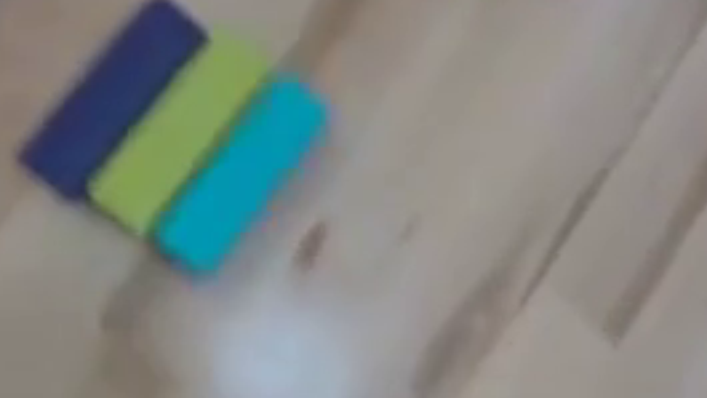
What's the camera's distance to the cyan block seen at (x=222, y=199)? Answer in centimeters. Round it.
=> ~30 centimeters
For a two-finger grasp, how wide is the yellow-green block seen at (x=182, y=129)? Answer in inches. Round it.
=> ~1 inch
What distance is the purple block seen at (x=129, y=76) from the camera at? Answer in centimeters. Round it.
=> ~29 centimeters
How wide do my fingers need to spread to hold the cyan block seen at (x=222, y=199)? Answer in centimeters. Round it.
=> ~2 centimeters
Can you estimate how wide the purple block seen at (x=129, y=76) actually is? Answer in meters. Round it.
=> ~0.02 meters
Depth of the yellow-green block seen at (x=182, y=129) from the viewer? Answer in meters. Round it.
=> ~0.30 meters
